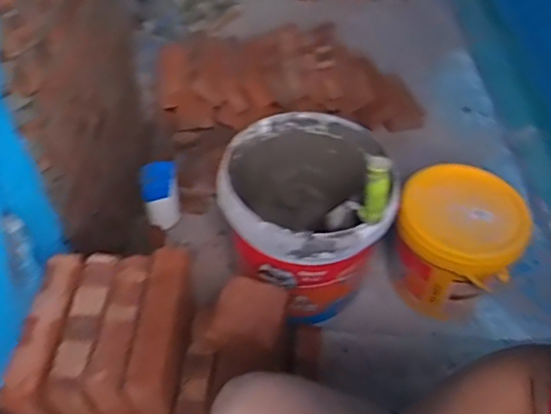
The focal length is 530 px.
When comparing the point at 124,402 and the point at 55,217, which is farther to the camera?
the point at 55,217

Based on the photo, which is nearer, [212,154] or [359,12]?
[212,154]

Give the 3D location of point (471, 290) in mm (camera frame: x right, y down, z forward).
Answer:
(388, 166, 1042)

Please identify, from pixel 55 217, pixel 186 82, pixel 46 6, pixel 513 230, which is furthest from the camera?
pixel 186 82

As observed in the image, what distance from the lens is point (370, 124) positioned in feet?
5.03

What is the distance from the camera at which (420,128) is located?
1.54m

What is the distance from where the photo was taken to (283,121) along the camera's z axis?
1.04 metres

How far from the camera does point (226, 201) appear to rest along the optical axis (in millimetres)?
901

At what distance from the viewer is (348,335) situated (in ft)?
3.53

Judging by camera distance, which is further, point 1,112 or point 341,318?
point 341,318

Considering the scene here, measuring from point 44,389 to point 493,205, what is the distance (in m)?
0.83

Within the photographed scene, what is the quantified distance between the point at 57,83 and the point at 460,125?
3.978ft

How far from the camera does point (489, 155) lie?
1.52m

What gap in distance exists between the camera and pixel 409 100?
60.30 inches

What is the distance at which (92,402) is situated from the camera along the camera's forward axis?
2.271 feet

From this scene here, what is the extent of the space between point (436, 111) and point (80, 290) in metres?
1.26

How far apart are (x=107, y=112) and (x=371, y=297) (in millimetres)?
663

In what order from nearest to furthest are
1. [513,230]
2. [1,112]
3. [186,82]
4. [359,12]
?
[1,112] → [513,230] → [186,82] → [359,12]

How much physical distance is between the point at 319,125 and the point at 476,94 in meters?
0.86

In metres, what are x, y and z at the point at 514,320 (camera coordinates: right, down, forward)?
(0.516, 0.246, 1.136)

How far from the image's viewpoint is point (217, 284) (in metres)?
1.16

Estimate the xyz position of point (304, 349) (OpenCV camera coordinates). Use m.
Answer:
(0.052, 0.252, 0.932)

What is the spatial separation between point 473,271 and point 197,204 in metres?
0.66
